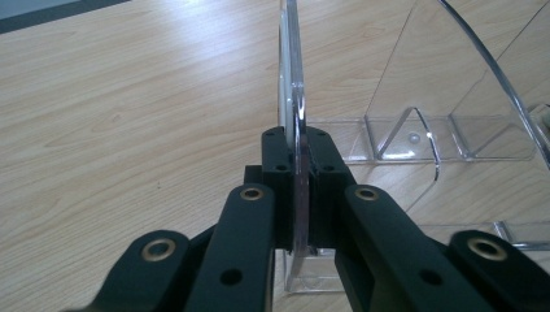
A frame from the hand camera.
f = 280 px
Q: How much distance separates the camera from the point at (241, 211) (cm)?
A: The point at (241, 211) sits about 7.1cm away.
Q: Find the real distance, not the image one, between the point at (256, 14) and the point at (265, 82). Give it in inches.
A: It comes to 4.8in.
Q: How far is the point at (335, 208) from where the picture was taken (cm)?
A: It's 8.4cm away.
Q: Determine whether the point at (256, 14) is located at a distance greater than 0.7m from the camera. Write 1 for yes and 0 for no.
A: 0
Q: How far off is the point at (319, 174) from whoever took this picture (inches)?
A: Its depth is about 3.3in.
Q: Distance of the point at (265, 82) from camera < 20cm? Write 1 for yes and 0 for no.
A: 0
